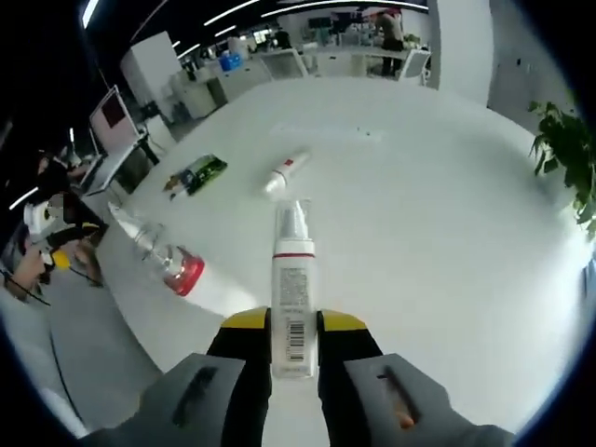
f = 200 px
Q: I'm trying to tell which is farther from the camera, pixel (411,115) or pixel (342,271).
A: Pixel (411,115) is further.
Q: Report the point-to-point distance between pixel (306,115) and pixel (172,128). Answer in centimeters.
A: I'd say 463.4 centimeters.
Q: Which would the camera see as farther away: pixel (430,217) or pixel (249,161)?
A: Pixel (249,161) is more distant.
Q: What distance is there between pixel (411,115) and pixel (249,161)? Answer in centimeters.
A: Best guess: 46.9 centimeters.
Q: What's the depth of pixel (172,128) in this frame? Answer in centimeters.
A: Pixel (172,128) sits about 357.6 centimeters away.
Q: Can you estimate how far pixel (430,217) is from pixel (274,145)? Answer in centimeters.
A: I'd say 36.9 centimeters.
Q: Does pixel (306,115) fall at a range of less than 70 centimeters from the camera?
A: Yes.
